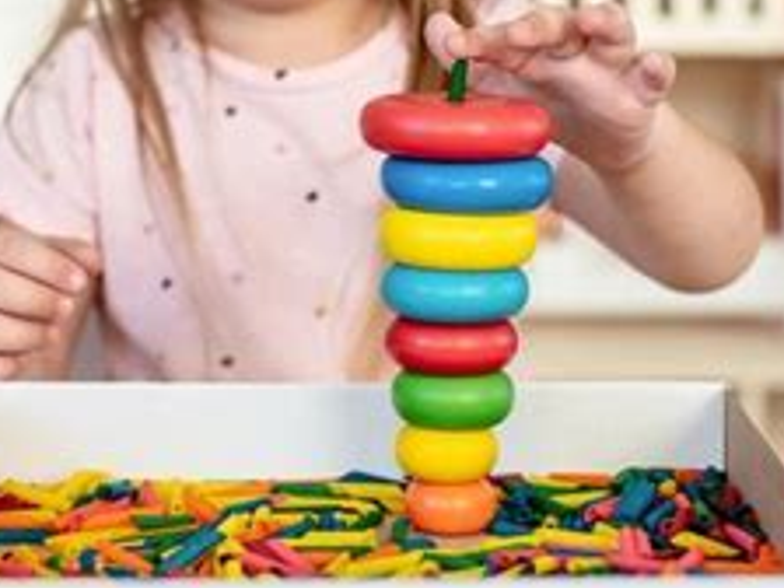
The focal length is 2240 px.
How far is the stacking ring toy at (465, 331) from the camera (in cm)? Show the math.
Opposite edges: (450, 64), (498, 505)
Actual size ≈ 17.7 cm
Size in pixels = √((498 - 450)² + (505 - 64)²) = 444 px
Depth = focal length × actual size / size in pixels = 2240 × 17.7 / 444 = 89.3 cm
